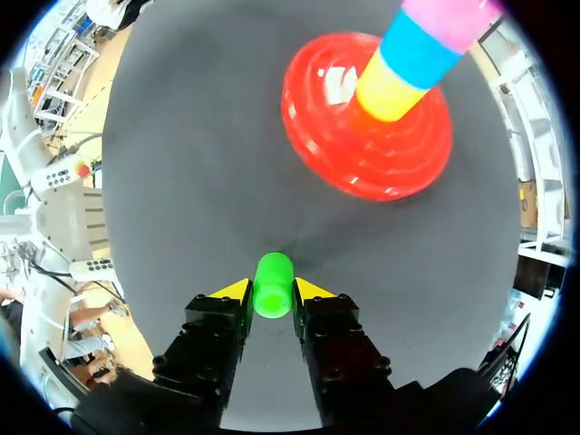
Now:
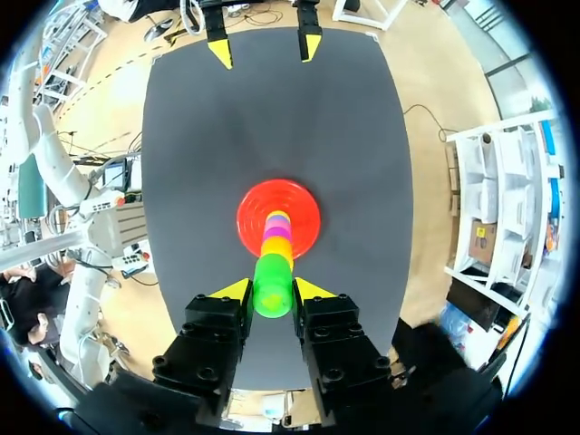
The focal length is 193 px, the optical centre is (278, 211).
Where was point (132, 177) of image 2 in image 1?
hidden
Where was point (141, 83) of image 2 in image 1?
hidden
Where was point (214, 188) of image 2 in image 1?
[223, 72]
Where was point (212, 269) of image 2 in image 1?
[223, 253]
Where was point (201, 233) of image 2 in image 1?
[193, 162]
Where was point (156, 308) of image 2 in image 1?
hidden
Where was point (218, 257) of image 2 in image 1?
[237, 216]
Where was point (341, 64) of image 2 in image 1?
out of view
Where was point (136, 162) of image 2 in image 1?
hidden
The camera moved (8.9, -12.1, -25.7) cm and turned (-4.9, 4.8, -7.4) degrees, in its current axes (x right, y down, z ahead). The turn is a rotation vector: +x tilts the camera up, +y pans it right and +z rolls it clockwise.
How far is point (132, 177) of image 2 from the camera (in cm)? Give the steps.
Same point in image 1: hidden, so can't triangulate
Depth by eye ≈ 88.7 cm
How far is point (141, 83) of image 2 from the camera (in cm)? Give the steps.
Same point in image 1: hidden, so can't triangulate
Depth by eye ≈ 111.0 cm
